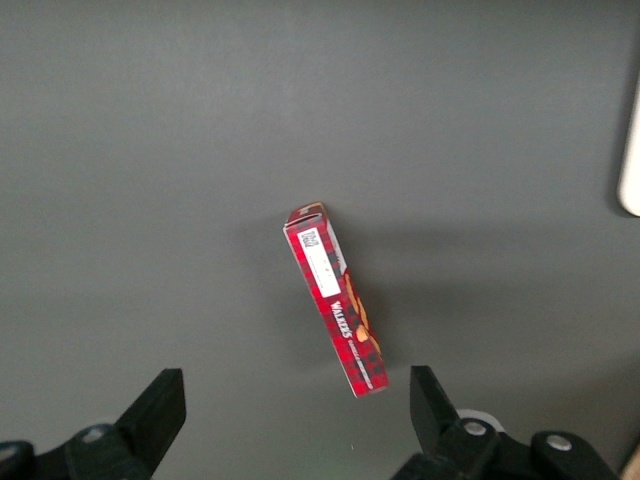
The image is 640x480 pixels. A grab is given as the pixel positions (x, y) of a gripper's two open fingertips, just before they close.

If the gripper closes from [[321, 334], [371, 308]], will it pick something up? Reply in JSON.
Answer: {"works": true}

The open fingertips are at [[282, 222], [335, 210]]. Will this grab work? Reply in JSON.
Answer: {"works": false, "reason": "off_balance"}

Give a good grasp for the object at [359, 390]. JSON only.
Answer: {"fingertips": [[314, 310], [361, 293]]}

